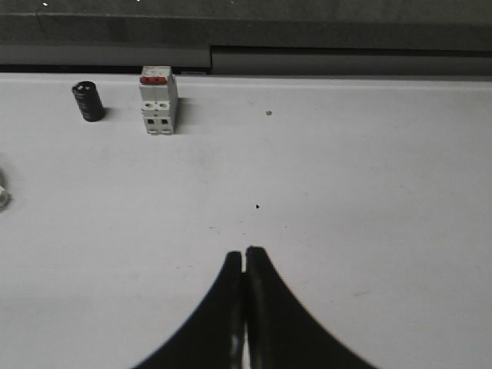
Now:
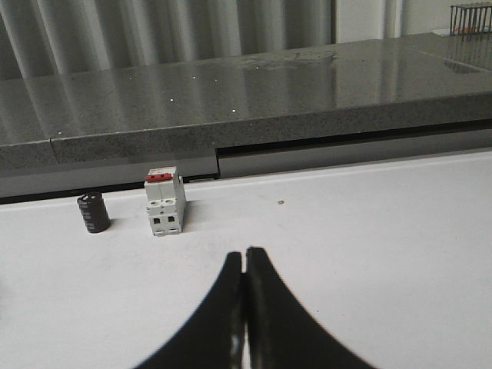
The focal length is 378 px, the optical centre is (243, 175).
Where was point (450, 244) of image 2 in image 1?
[407, 177]
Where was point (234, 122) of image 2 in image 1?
[231, 20]
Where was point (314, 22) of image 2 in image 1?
out of view
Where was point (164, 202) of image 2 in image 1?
[158, 106]
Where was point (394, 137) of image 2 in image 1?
[389, 54]
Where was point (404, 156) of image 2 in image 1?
[394, 73]
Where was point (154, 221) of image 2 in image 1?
[148, 121]
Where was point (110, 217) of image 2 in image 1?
[104, 106]
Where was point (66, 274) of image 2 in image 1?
[68, 163]
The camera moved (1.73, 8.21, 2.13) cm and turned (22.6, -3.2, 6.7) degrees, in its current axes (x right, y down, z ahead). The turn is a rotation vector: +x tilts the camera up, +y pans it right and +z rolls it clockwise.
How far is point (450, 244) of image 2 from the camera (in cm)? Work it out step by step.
Match in image 1: (407, 177)
Lens distortion: small
Without the rotation = (407, 177) rotated by (-22.6, 3.2, -6.7) degrees = (455, 313)
Disparity in y = 313 − 244 = 69 px
Pixels from centre = 313 − 175 = 138 px
Depth = (focal length × move down − pixels from centre × move ahead) / disparity = (378 × 8.21 − 138 × 2.13) / 69 = (3103.38 − 293.94) / 69 = 2809.44 / 69 = 40.7 cm
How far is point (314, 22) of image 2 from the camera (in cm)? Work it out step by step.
Match in image 1: out of view, so can't triangulate
Depth by eye ≈ 101.2 cm
